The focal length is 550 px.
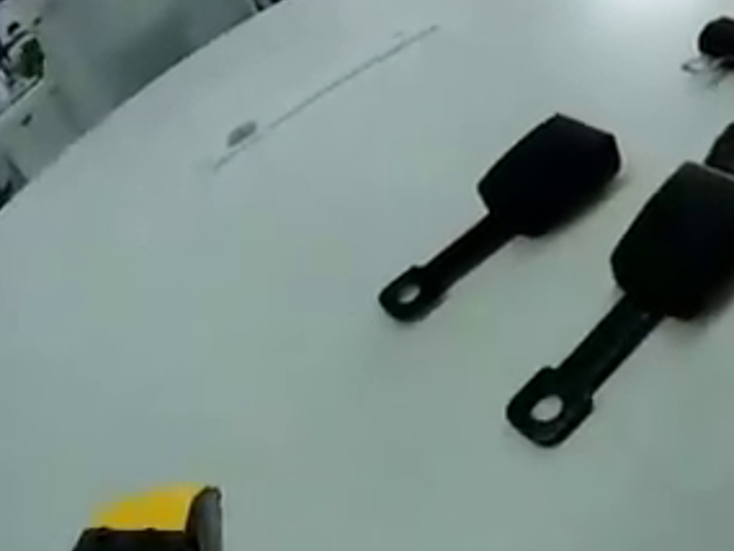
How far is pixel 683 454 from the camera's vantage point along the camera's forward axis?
175 millimetres

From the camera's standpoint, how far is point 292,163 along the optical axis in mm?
461

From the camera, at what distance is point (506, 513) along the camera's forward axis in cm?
19.5

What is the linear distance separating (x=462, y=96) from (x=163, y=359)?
304mm

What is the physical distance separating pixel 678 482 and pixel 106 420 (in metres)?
0.341

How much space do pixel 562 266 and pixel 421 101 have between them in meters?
0.240

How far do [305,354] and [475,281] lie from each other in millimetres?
102

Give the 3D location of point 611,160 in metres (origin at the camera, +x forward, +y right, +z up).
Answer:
(0.281, 0.136, 0.065)

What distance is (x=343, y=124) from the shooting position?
47.3 cm

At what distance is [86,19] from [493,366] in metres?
1.122

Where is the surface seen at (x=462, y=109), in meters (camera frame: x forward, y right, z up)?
(0.410, 0.071, 0.130)

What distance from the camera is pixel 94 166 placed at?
751 millimetres

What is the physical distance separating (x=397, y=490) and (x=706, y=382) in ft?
0.454

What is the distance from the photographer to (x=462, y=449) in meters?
0.223

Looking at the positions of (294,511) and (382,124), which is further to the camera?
(382,124)

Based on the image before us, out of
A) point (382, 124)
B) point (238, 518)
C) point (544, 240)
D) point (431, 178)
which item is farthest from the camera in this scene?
point (382, 124)

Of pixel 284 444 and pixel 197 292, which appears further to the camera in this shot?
pixel 197 292

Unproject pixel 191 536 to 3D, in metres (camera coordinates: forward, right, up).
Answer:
(0.089, -0.035, -0.046)

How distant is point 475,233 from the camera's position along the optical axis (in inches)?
11.59

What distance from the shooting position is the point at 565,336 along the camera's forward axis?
0.775ft

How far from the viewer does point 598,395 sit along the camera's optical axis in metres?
0.210

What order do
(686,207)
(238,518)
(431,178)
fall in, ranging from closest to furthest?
(686,207) < (238,518) < (431,178)

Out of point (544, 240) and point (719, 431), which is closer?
point (719, 431)
